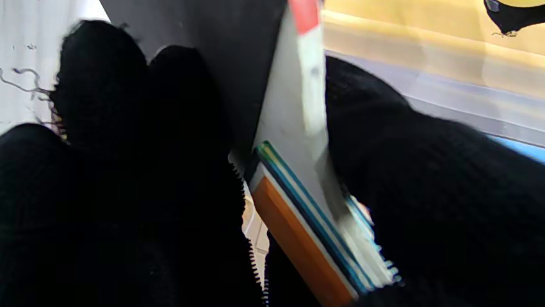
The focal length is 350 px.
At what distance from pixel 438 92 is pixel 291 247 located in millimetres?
511

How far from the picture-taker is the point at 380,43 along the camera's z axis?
547 mm

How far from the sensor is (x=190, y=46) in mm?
103

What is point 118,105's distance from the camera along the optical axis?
0.082m

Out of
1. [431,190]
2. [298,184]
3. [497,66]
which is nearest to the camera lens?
[431,190]

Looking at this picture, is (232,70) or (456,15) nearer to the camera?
(232,70)

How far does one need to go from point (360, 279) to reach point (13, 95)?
10.61 inches

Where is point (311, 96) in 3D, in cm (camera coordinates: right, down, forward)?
(0.8, -1.2, 7.5)

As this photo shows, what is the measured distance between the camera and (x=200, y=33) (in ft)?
0.311

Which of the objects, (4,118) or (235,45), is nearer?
(235,45)

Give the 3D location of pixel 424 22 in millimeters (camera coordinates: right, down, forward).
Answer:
(221, -195, 551)

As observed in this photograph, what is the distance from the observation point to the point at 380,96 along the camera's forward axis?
0.087 meters

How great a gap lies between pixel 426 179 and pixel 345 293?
0.135 ft

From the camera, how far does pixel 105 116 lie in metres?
0.081

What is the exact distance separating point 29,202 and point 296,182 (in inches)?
2.49

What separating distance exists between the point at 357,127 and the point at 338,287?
0.137 feet

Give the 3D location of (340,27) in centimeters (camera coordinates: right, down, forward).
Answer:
(10.0, -19.1, 54.8)

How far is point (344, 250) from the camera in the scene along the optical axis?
0.090 metres

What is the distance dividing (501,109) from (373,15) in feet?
0.734

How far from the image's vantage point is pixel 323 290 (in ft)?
0.319

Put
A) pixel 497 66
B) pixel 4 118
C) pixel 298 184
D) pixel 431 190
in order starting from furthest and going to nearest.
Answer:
pixel 497 66 → pixel 4 118 → pixel 298 184 → pixel 431 190

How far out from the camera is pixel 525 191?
0.199 ft

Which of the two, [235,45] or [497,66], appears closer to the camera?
[235,45]
